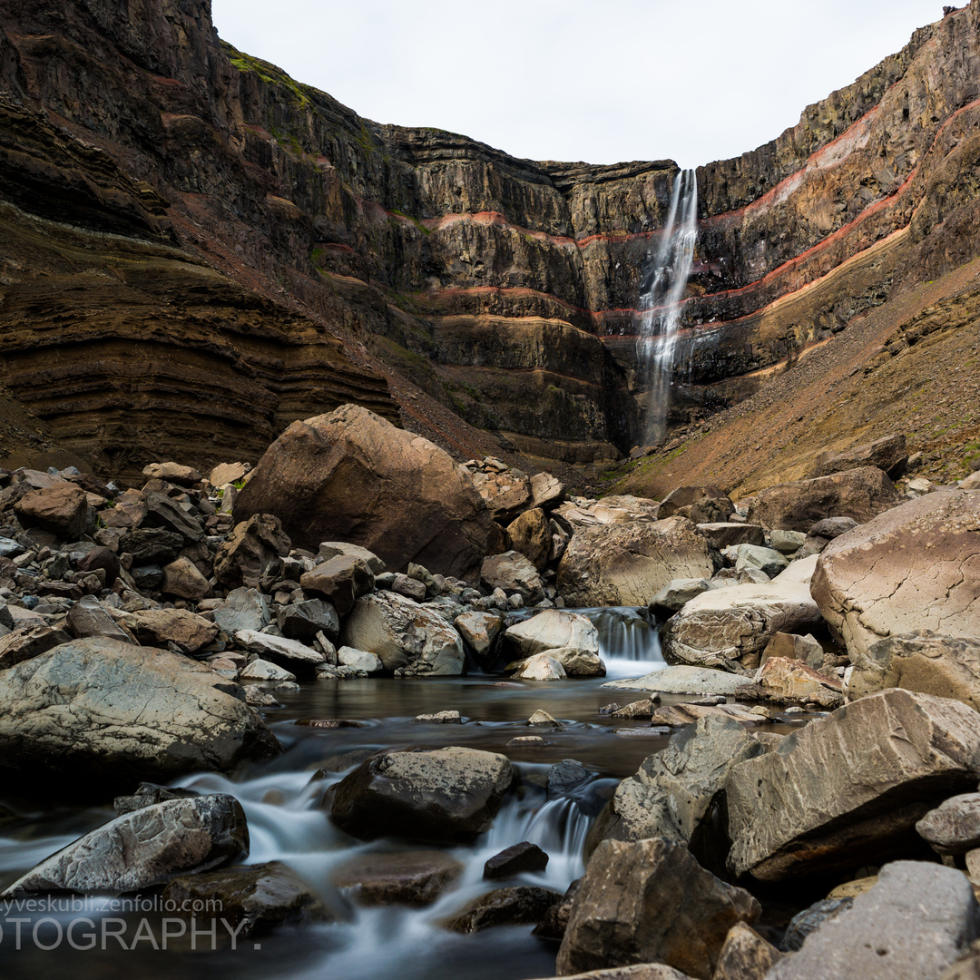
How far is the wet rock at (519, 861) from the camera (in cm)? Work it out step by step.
Edge pixels: (484, 867), (548, 855)
True size ≈ 38.0 cm
Size in the image = √((548 − 484)² + (867 − 855)²) = 65 px
Focal length ≈ 730 px
Distance = focal length × true size / size in the image = 730 × 38.0 / 65 = 426.8 cm
